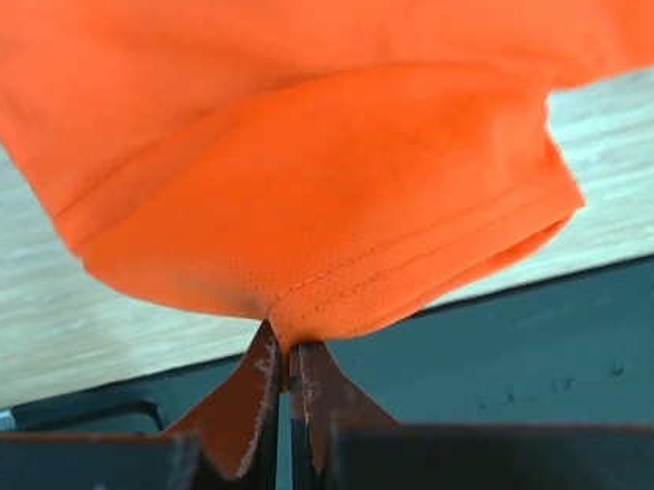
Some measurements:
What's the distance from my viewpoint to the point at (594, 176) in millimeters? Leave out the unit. 283
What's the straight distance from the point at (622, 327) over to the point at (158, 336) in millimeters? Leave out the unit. 231
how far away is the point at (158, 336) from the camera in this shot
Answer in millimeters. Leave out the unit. 288
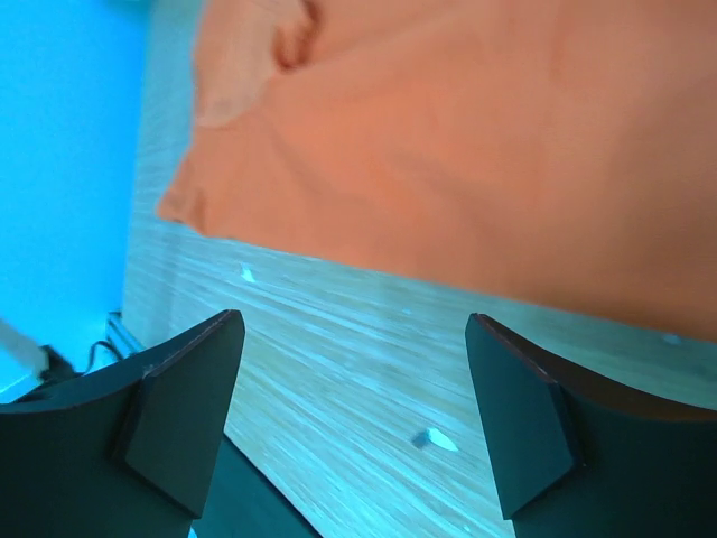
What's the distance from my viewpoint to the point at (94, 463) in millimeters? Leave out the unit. 68
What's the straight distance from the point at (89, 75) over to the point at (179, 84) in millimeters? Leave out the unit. 260
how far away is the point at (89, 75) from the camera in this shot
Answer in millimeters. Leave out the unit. 690
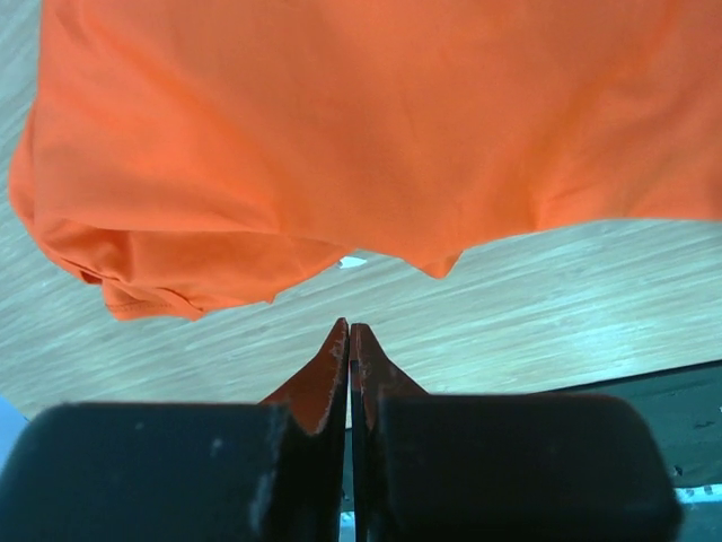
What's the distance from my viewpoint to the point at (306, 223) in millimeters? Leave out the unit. 231
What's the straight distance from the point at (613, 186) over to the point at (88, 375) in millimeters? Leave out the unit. 455
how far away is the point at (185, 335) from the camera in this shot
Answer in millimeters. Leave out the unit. 355
